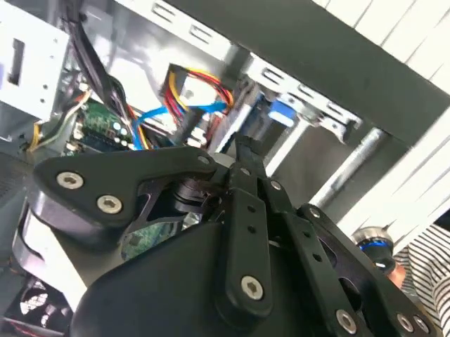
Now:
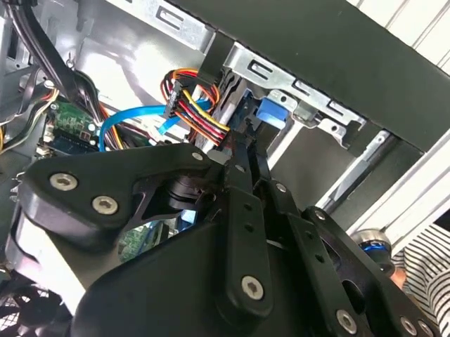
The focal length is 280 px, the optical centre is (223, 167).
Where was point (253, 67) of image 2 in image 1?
[265, 73]
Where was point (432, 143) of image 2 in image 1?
[416, 138]
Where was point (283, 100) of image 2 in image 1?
[290, 101]
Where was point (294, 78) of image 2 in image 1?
[300, 84]
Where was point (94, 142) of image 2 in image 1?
[118, 140]
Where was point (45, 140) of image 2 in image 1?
[75, 137]
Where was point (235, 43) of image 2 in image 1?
[250, 54]
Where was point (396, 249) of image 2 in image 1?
[398, 247]
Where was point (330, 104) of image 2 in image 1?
[331, 106]
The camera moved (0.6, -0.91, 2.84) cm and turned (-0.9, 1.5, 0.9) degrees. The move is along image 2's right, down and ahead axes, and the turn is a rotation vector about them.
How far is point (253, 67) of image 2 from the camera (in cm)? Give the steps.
In image 1: (265, 73)
Lens distortion: small
With the camera's turn undone = (265, 73) rotated by (0.9, -1.5, -0.9) degrees = (256, 68)
Parallax in x = 256 - 253 = 3 px, too small to triangulate
Depth by eye ~ 13.3 cm
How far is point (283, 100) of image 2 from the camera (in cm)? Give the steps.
In image 1: (290, 101)
Lens distortion: small
With the camera's turn undone = (290, 101) rotated by (0.9, -1.5, -0.9) degrees = (281, 96)
Parallax in y = 96 - 100 = -4 px, too small to triangulate
Depth by eye ~ 15.3 cm
